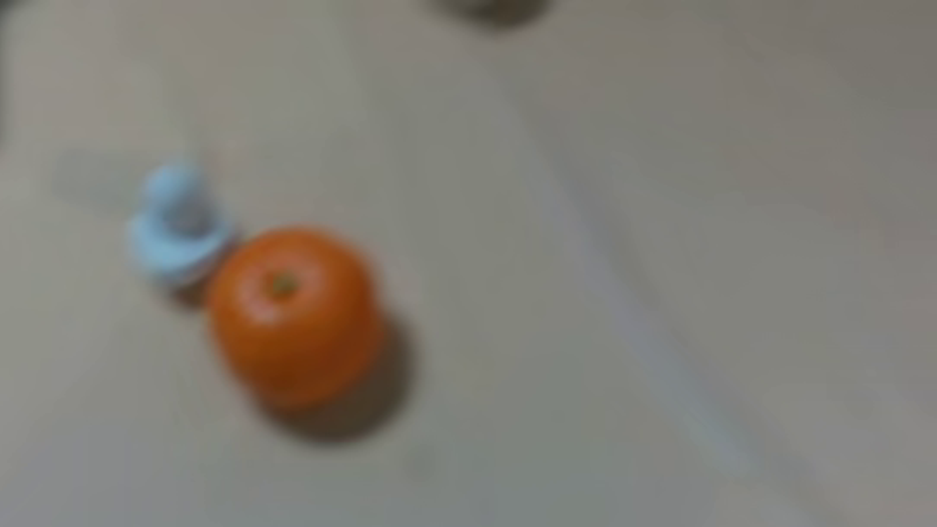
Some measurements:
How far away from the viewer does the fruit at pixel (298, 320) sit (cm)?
Maybe 42.3 cm.
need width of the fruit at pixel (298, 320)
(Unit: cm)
6.8 cm or so.
